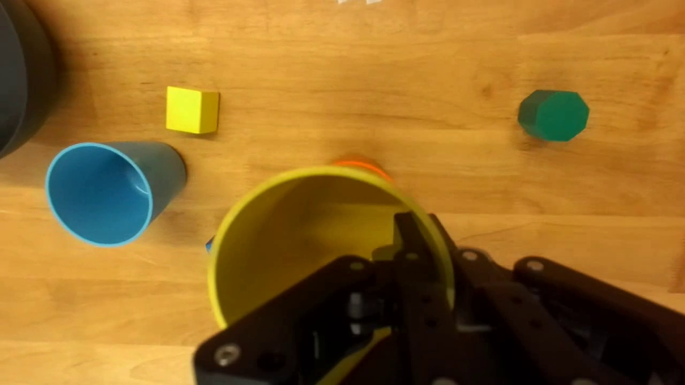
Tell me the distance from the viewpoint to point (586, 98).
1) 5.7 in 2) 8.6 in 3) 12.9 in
3) 12.9 in
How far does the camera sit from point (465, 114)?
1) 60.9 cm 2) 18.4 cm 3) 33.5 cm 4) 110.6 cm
3) 33.5 cm
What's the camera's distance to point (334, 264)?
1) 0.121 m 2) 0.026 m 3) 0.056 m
1) 0.121 m
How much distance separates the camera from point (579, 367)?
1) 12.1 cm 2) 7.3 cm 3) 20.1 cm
2) 7.3 cm
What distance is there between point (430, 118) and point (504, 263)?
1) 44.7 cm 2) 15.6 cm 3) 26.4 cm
2) 15.6 cm
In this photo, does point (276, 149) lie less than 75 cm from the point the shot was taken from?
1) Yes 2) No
1) Yes
